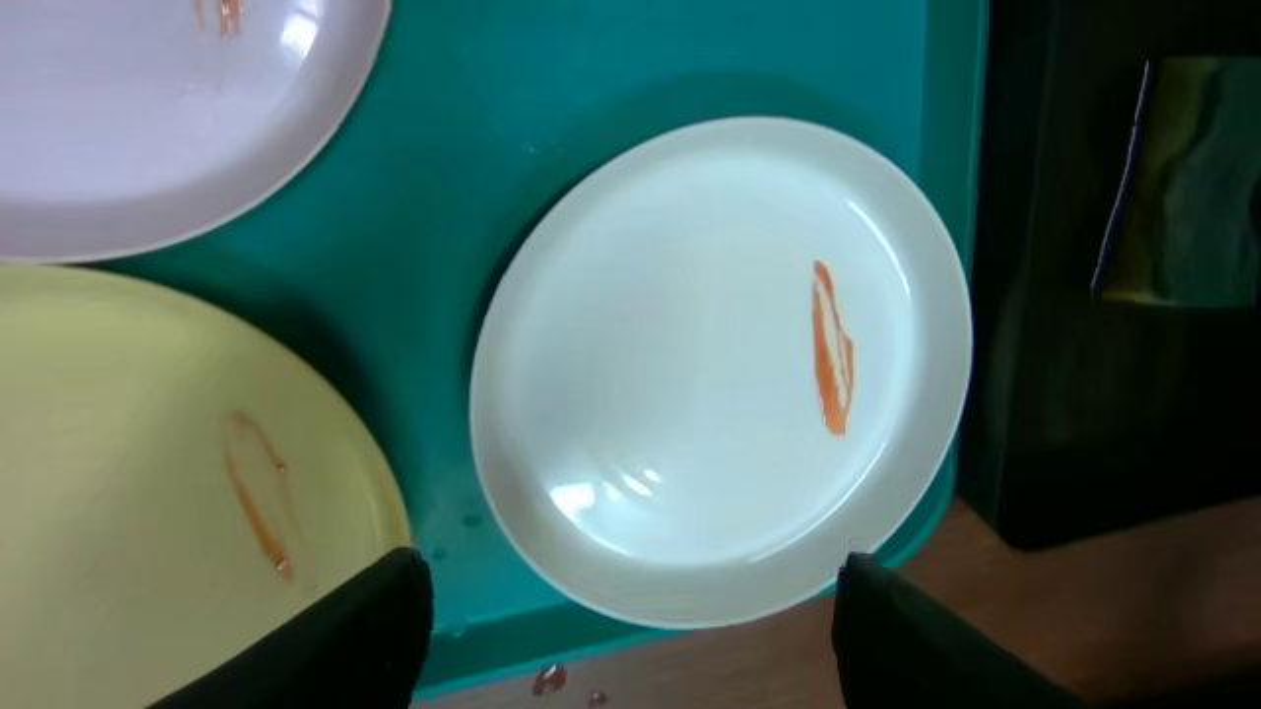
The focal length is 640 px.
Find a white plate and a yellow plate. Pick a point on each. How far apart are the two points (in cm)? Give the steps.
White plate: at (690, 485), depth ≈ 25.0 cm
Yellow plate: at (199, 493), depth ≈ 20.2 cm
Offset in the image plane ≈ 16.1 cm
Depth offset = 25.0 − 20.2 = 4.8 cm
Distance = √(offset in the image plane² + depth offset²) = √(16.1² + 4.8²) = 16.8 cm
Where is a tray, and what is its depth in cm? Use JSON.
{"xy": [519, 89], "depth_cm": 19.6}
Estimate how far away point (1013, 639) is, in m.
0.327
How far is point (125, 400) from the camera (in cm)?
18.9
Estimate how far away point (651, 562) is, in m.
0.255
